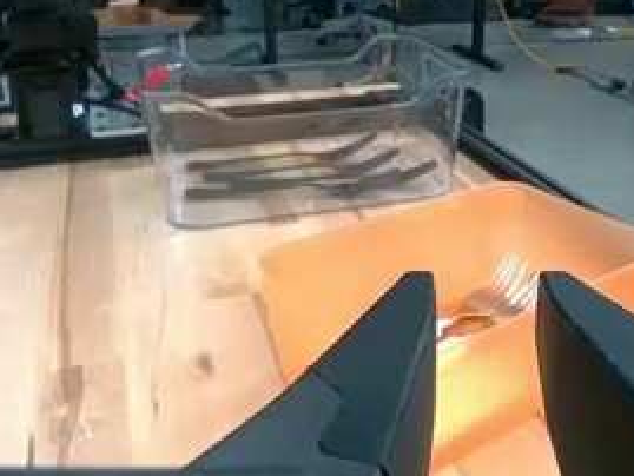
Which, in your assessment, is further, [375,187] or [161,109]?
[375,187]

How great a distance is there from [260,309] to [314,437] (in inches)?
15.43

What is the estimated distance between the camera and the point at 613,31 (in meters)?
5.140

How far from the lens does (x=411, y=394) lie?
0.072m

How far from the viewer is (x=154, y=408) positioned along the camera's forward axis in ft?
1.237

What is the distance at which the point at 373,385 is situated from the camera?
72mm

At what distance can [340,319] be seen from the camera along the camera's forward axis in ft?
1.397

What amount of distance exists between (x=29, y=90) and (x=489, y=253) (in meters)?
0.450

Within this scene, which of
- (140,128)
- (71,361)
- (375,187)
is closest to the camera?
(71,361)

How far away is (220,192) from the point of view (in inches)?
22.83

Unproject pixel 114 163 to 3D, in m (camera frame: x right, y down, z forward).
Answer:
(-0.172, -0.066, 0.693)

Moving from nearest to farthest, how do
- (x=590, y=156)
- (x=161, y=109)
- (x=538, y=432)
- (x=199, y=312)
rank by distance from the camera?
(x=538, y=432) → (x=199, y=312) → (x=161, y=109) → (x=590, y=156)

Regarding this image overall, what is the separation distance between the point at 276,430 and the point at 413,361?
0.018 meters

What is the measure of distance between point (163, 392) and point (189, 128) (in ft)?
0.768

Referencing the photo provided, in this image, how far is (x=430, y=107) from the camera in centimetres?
61.0

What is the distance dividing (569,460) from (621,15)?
19.534 feet

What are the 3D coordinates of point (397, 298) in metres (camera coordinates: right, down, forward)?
(0.010, 0.007, 0.094)

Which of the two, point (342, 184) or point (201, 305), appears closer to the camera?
point (201, 305)

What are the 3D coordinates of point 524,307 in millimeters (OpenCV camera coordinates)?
(121, 40, 436)

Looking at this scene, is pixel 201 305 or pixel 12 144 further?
pixel 12 144

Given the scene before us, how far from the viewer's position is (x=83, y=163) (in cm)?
69.6

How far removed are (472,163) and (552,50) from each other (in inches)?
182.31

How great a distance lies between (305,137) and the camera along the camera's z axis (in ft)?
1.931
